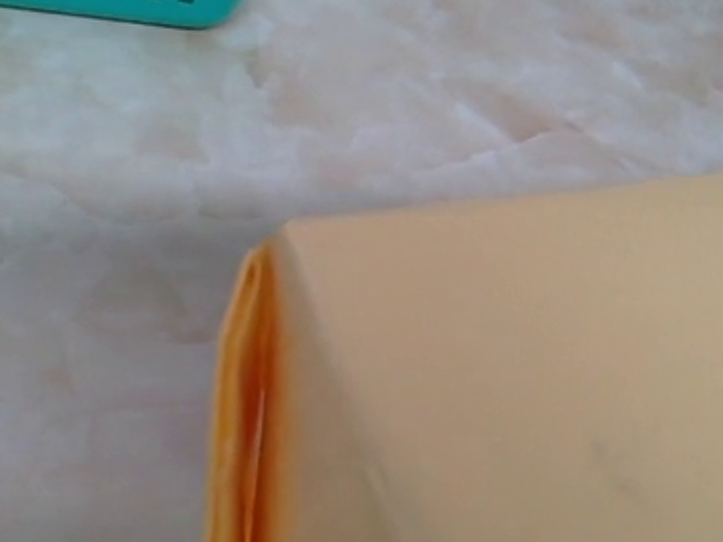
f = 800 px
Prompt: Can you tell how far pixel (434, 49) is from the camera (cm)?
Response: 31.9 centimetres.

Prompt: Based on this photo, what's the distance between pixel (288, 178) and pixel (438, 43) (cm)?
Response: 10.6 centimetres.

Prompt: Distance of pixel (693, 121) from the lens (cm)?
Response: 33.8 centimetres.

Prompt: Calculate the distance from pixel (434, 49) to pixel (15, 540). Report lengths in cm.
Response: 23.7 centimetres.

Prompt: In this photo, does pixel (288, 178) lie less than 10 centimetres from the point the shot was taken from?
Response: No.

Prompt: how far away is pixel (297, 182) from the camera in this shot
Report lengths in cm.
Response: 25.3 centimetres.

